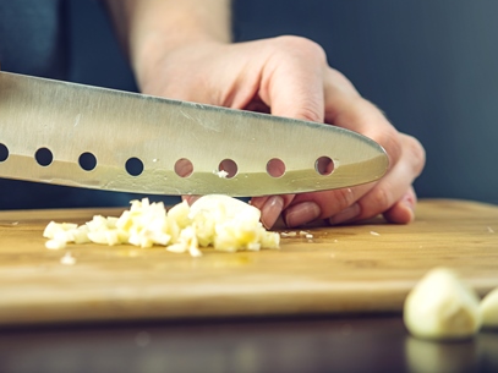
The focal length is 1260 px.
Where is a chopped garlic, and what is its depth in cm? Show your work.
Location: (173, 226)
Edges: (43, 234), (278, 234)
Size in pixels = 278 - 43 = 235 px
True size ≈ 9.9 cm
Depth = focal length · true size / size in pixels = 1260 · 9.9 / 235 = 53.1 cm
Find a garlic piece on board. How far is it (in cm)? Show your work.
Location: (442, 307)
Edges: (405, 301), (479, 314)
Size in pixels = √((479 - 405)² + (314 - 301)²) = 75 px
True size ≈ 2.5 cm
Depth = focal length · true size / size in pixels = 1260 · 2.5 / 75 = 42.0 cm
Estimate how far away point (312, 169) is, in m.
0.579
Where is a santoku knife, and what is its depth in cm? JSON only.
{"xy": [141, 140], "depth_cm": 58.2}
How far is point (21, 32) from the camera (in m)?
0.759
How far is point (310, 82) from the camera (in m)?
0.612
